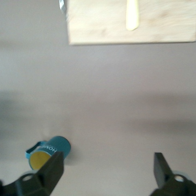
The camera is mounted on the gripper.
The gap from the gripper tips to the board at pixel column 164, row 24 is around 351 mm.
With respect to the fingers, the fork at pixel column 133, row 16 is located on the right.
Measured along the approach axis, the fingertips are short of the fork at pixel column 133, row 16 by 253 mm.
